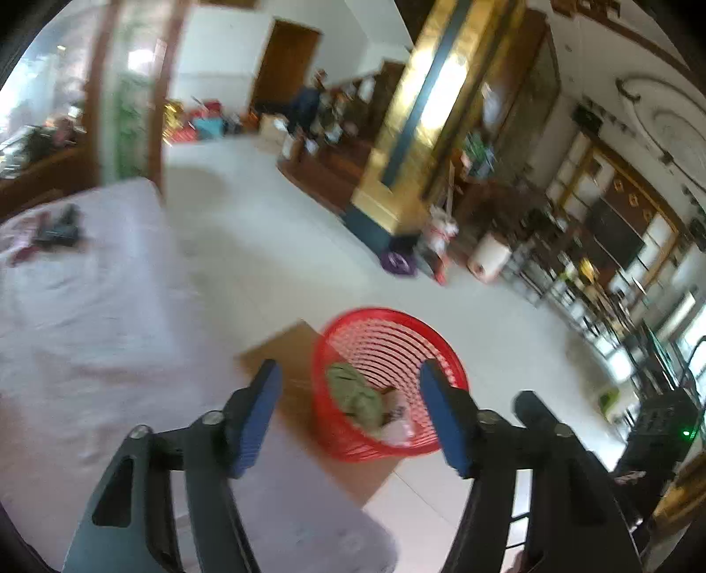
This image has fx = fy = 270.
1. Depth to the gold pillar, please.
approx. 1.55 metres
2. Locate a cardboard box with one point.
(283, 348)
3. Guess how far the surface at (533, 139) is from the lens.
approx. 3.11 metres
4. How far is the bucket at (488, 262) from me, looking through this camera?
approx. 2.29 metres
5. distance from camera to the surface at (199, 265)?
approx. 1.40 metres
